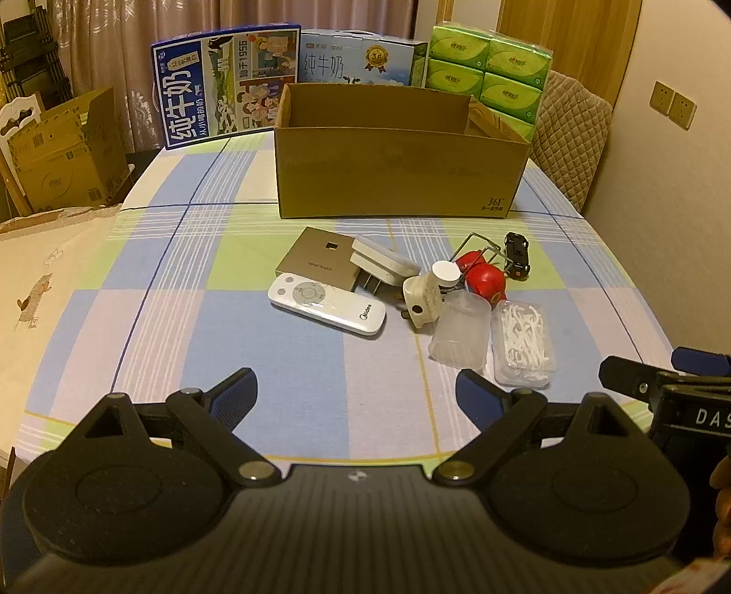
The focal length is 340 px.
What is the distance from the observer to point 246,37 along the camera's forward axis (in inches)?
18.28

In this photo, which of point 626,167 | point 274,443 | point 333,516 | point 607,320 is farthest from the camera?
point 626,167

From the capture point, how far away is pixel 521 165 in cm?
40.9

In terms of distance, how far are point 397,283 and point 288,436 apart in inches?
6.76

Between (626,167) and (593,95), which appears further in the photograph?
(626,167)

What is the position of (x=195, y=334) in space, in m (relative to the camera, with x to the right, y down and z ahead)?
(-0.157, 0.043, 0.304)

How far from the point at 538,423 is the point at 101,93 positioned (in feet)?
4.50

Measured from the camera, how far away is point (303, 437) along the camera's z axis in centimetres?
24.9

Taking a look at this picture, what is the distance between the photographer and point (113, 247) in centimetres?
37.7

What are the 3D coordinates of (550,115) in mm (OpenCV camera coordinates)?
(536, -485, 746)

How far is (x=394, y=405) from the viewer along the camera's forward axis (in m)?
0.27

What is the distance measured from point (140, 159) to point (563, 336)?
1.89 m

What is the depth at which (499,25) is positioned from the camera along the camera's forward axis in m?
0.61

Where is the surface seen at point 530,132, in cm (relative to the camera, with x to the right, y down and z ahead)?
(37.5, -34.1, 61.2)

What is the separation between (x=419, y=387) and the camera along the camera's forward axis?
0.29m

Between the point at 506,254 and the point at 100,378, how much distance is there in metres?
0.48

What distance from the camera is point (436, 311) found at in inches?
12.50

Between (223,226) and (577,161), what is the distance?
999 millimetres

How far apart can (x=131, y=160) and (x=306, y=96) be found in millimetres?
1493

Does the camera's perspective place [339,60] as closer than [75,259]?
Yes

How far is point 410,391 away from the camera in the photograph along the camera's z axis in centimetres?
28.4

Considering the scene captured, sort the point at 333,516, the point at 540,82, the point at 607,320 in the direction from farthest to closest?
the point at 540,82 → the point at 607,320 → the point at 333,516
